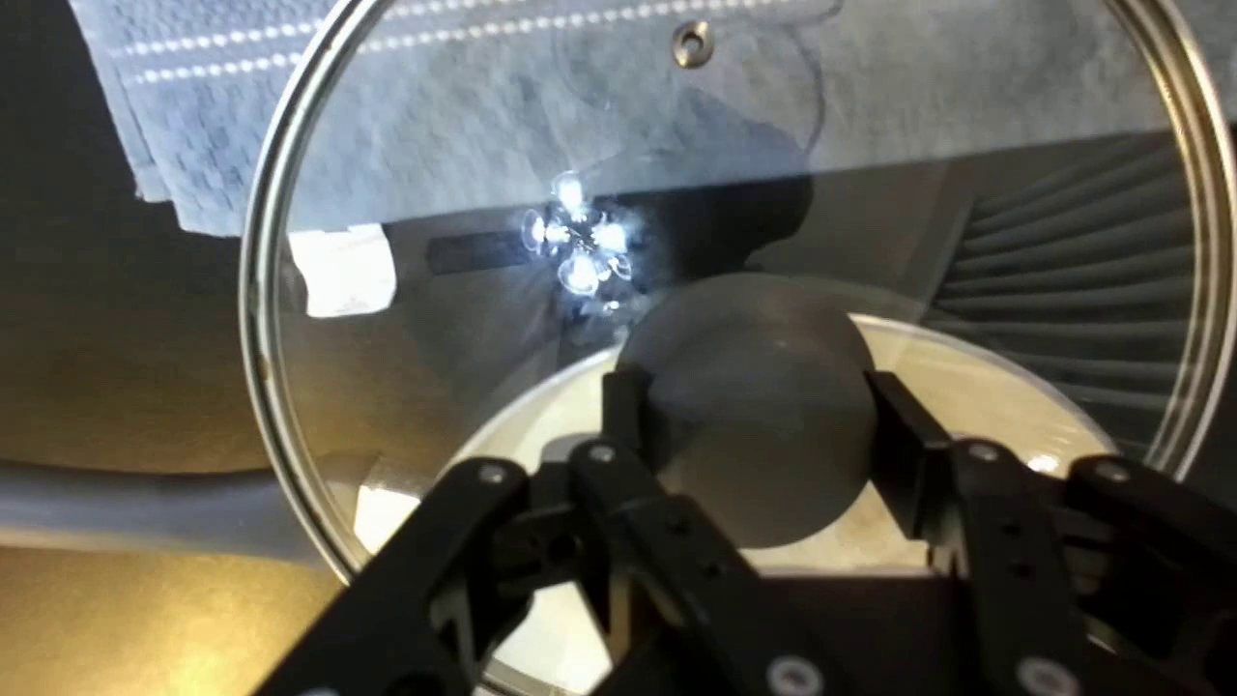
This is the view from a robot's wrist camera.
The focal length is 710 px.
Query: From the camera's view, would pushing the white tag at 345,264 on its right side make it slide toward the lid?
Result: no
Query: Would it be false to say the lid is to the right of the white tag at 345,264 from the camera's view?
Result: no
